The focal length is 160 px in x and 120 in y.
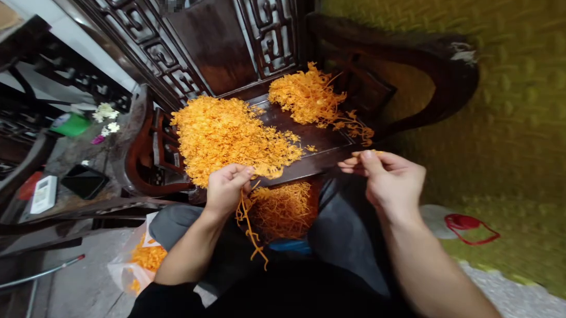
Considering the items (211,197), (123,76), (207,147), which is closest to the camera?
(211,197)

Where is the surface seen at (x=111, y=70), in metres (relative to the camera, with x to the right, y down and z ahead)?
(-0.585, -0.410, 0.458)

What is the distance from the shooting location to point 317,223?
0.426 metres

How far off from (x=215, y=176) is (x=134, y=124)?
1.169ft

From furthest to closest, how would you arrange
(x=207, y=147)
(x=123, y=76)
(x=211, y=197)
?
1. (x=123, y=76)
2. (x=207, y=147)
3. (x=211, y=197)

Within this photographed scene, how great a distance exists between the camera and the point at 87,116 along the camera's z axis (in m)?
0.459

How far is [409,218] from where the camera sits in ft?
0.900

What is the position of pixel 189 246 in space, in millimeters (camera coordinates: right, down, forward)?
(-154, 196, 235)

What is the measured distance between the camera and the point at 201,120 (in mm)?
379

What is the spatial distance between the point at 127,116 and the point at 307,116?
1.875 ft

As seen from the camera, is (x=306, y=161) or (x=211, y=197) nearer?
(x=211, y=197)

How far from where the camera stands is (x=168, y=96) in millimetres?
525

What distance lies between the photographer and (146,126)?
373mm

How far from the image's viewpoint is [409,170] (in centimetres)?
28.2

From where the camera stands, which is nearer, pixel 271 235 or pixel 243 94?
pixel 271 235

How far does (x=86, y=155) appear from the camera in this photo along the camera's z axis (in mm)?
360

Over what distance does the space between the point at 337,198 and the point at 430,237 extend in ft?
0.499

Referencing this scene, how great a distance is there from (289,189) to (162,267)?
0.450m

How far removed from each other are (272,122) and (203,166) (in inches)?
18.37

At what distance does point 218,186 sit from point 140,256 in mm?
538

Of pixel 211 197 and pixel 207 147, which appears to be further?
pixel 207 147

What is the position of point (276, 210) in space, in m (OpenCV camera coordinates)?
(-0.022, 0.219, 0.519)

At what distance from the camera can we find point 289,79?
1.826 feet
